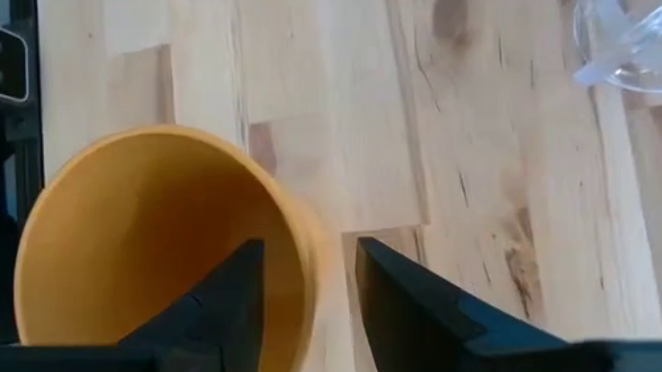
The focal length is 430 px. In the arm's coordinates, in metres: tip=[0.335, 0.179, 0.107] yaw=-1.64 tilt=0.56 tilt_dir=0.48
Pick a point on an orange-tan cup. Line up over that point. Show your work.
Orange-tan cup: pixel (158, 200)
Going straight down, the gripper lands at: (317, 256)
Error right in the image ≈ -0.062 m
Error up in the image ≈ 0.017 m
Image right, in the arm's axes = (cos(yaw), sin(yaw)) = (cos(-1.64), sin(-1.64)) = (-0.069, -0.998)
Image up, in the arm's axes = (-sin(yaw), cos(yaw)) = (0.998, -0.069)
Move = error right × image right + error up × image up = -0.062 × (-0.069, -0.998) + 0.017 × (0.998, -0.069) = (0.021, 0.061) m
Target = tip + move = (0.335, 0.179) + (0.021, 0.061) = (0.356, 0.240) m
Distance to move = √(0.021² + 0.061²) = 0.065 m
Lined up to begin with (within 0.02 m)? 0.065 ≥ 0.02, so no
